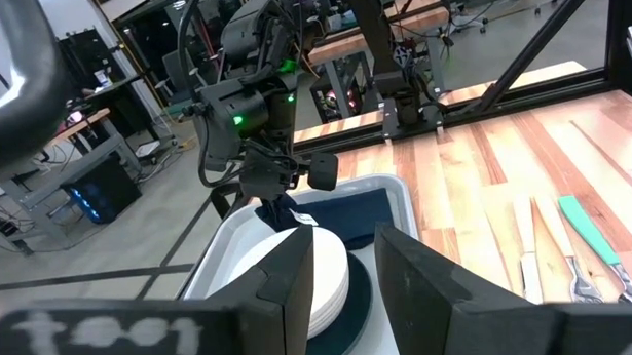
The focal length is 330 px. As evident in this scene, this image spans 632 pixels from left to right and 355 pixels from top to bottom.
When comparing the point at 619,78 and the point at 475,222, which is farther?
the point at 619,78

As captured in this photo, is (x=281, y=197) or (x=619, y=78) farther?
(x=619, y=78)

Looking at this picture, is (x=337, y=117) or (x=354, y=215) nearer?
(x=354, y=215)

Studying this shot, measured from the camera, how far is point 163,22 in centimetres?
474.2

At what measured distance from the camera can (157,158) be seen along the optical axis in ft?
13.513

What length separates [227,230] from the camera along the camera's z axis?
24.45 inches

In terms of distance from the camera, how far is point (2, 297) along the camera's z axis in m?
2.601

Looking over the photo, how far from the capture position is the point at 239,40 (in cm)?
37.2

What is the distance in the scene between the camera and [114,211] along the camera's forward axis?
10.086ft

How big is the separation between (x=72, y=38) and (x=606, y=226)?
503.4 cm

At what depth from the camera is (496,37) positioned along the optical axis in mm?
3515

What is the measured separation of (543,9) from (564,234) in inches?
176.02

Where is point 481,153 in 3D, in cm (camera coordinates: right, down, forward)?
(28.8, -4.2, 57.7)

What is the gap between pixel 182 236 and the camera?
93.83 inches

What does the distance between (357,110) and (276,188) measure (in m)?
2.372

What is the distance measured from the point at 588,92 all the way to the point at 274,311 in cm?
77.0

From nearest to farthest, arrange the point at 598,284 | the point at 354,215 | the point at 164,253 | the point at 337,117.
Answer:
the point at 598,284 → the point at 354,215 → the point at 164,253 → the point at 337,117

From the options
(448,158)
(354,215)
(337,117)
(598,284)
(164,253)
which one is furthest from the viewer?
(337,117)

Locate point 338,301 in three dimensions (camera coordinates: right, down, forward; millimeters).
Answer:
(24, 129, 345)

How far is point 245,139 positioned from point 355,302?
9.14 inches

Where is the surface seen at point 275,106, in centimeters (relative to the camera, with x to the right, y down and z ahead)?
(-4.7, -8.4, 39.5)

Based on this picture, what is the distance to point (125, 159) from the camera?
11.929 ft

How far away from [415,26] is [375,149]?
135.3cm
